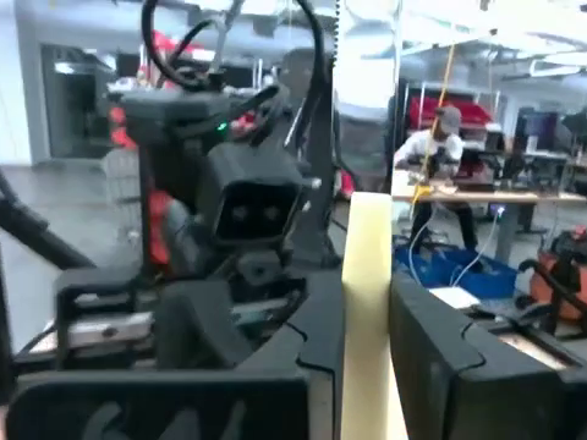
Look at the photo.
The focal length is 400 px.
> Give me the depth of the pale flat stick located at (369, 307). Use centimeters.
About 9.7 centimeters.
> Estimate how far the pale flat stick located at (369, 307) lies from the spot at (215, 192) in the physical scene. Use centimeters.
They're about 13.0 centimeters apart.
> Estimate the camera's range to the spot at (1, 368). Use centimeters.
The camera is 44.4 centimeters from the spot at (1, 368).
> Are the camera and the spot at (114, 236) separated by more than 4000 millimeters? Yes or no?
No.
